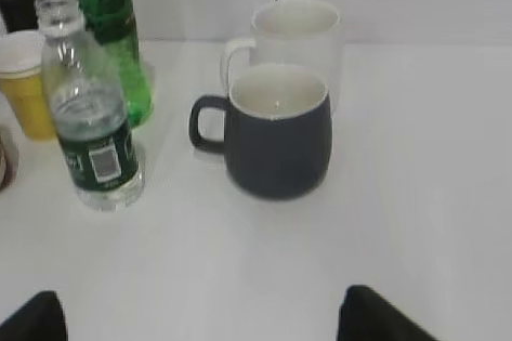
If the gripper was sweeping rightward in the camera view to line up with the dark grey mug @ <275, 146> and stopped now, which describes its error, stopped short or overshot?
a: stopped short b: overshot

a

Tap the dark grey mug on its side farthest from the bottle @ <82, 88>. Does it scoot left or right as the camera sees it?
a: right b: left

b

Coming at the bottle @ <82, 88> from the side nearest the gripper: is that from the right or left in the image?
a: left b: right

b

